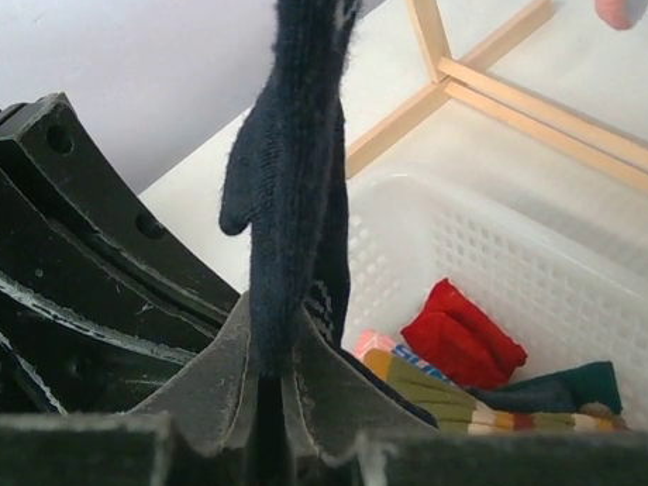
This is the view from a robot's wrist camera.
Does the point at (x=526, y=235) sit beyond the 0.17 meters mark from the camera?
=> Yes.
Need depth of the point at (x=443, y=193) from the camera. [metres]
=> I'd estimate 0.40 meters.
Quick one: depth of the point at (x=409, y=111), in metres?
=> Depth: 0.59 meters.
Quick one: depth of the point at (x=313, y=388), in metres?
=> I'd say 0.09 meters.
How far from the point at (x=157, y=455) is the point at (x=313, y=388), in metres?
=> ~0.06 meters
